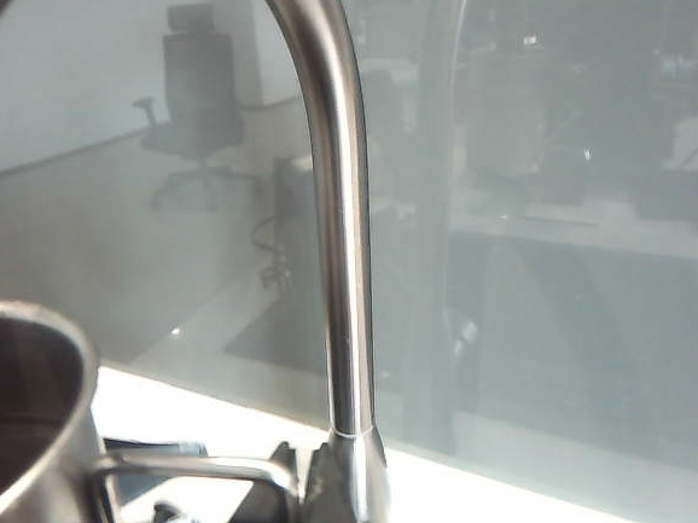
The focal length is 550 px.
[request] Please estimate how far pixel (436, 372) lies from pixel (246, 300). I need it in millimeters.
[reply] I get 140 millimeters.
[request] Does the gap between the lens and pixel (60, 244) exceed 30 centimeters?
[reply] yep
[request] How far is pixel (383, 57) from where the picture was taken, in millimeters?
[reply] Depth: 275 millimeters.
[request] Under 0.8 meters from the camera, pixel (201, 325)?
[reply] yep
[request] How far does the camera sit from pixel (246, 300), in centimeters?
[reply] It's 38.7 centimeters away.
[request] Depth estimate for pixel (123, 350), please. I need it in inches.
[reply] The depth is 18.5 inches.
